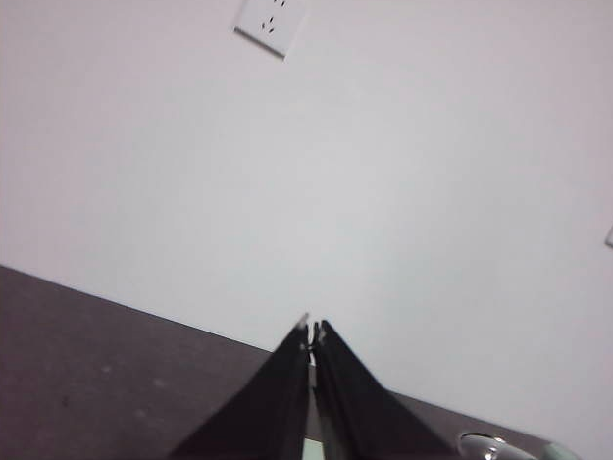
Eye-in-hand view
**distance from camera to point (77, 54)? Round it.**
Maybe 64 cm.

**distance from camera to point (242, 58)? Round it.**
Maybe 69 cm.

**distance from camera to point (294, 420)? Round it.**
Maybe 9 cm.

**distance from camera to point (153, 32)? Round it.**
Maybe 65 cm.

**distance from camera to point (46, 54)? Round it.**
Maybe 63 cm.

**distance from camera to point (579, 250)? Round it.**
Maybe 93 cm.

